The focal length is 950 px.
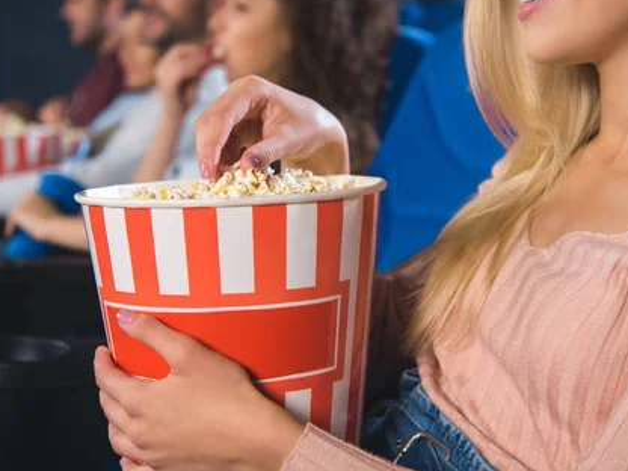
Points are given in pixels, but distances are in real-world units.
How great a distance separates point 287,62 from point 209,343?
1.71 meters

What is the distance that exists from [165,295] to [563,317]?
13.1 inches

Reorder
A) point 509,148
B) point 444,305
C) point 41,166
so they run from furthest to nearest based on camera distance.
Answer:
point 41,166, point 509,148, point 444,305

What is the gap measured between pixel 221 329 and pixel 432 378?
0.29 m

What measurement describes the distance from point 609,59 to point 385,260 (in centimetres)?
94

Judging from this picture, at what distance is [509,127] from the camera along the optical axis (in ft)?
4.00

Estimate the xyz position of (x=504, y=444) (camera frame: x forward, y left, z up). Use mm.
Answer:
(838, -169, -185)

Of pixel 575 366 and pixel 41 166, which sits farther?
pixel 41 166

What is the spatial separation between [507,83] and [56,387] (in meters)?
0.66

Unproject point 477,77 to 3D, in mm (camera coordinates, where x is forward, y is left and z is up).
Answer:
(1157, -200, 192)

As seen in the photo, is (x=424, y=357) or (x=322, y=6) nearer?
(x=424, y=357)

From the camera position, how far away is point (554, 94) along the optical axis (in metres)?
1.08

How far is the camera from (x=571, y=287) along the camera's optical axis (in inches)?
32.1

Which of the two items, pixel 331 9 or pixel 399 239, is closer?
pixel 399 239

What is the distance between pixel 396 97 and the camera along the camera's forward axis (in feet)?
7.73

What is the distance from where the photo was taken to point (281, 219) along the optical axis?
0.72 metres

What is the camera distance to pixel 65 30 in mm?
5232

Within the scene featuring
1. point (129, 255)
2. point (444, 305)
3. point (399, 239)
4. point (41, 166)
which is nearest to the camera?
point (129, 255)

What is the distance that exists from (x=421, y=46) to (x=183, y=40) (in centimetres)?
126

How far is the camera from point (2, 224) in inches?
118

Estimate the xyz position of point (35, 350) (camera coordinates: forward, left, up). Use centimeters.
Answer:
(128, 37, -15)

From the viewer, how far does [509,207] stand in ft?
3.33

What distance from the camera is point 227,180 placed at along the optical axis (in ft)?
2.61
